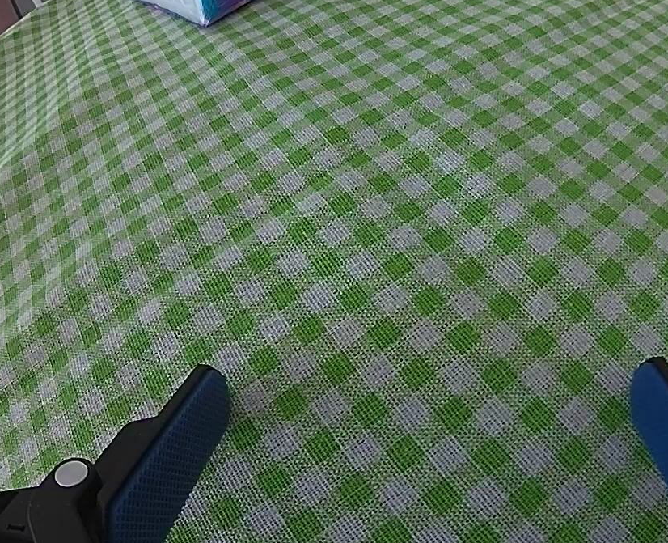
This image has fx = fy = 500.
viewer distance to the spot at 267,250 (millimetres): 145
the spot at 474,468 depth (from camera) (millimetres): 104
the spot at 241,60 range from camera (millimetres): 199
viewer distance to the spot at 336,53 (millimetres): 191
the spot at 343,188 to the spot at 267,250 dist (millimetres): 30
